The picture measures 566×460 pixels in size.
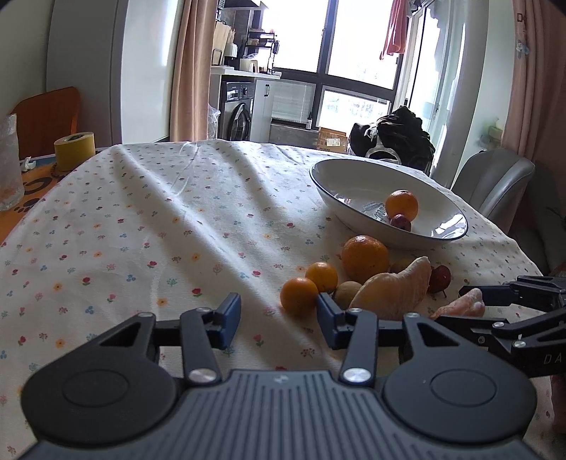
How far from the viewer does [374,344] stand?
7.3 centimetres

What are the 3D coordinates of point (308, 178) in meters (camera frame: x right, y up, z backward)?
(0.042, 0.086, -0.382)

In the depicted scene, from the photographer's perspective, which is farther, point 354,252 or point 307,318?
point 354,252

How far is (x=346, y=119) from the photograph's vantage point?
260.1cm

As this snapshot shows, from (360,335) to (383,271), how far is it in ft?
0.40

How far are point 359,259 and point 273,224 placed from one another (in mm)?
98

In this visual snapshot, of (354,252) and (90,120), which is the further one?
(90,120)

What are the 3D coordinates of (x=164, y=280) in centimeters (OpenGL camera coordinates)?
(-8.4, -3.3, -17.7)

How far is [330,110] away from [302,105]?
31.7 centimetres

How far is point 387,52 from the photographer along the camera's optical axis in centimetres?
165.7

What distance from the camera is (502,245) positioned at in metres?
0.30

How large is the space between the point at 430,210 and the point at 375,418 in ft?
1.13

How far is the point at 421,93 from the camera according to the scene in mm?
1632

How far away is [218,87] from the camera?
1.38m

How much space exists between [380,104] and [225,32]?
1.80 m

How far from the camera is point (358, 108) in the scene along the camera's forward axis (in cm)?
250.6

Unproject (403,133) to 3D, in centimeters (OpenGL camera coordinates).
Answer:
(59.8, 49.6, -110.1)

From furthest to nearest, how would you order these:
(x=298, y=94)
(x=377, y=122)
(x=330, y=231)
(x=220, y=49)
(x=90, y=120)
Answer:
(x=298, y=94) > (x=220, y=49) > (x=377, y=122) > (x=90, y=120) > (x=330, y=231)

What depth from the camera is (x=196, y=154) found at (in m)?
0.42

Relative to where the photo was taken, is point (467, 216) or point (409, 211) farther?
point (467, 216)

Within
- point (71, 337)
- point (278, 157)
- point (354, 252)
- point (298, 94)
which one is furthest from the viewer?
point (298, 94)

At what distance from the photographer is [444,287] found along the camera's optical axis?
197mm

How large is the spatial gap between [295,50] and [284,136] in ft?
3.27
